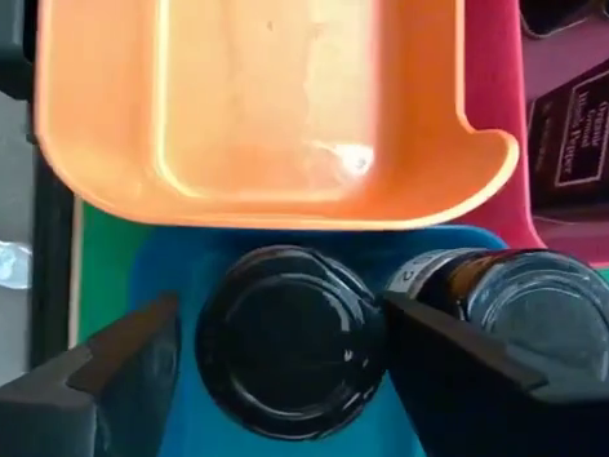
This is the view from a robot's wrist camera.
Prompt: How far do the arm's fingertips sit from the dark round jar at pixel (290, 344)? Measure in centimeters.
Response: 1.7cm.

